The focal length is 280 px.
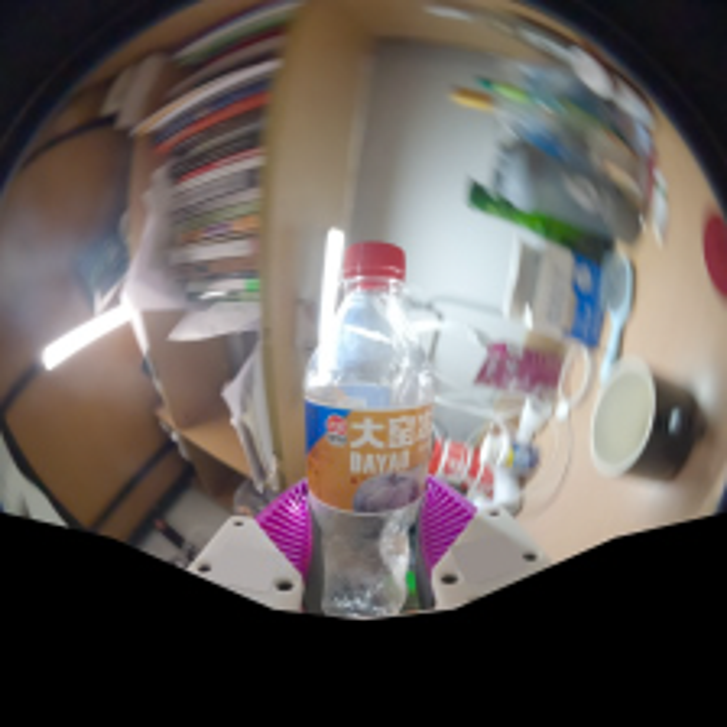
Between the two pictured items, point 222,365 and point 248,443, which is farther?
point 222,365

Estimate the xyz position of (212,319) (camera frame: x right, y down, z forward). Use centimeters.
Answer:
(-27.9, -7.7, 46.1)

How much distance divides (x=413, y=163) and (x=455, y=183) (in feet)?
0.338

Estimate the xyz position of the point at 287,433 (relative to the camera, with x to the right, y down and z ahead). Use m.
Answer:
(-0.141, 0.129, 0.489)

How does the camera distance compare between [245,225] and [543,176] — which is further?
[245,225]

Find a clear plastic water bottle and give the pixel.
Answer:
(368, 407)

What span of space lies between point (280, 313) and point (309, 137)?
24.9cm

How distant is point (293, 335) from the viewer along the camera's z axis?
417mm

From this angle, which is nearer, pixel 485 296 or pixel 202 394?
pixel 485 296

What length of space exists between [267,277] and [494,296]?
1.642ft

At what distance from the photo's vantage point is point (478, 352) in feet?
2.186

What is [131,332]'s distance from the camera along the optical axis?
582 mm

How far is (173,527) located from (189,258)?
1.008m

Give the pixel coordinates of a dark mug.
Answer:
(637, 420)

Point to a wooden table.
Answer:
(559, 488)

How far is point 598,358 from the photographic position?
12.26 inches

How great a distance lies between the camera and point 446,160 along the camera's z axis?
0.483m

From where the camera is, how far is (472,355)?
26.68 inches

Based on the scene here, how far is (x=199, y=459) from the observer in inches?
30.30

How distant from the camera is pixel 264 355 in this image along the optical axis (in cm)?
37.4
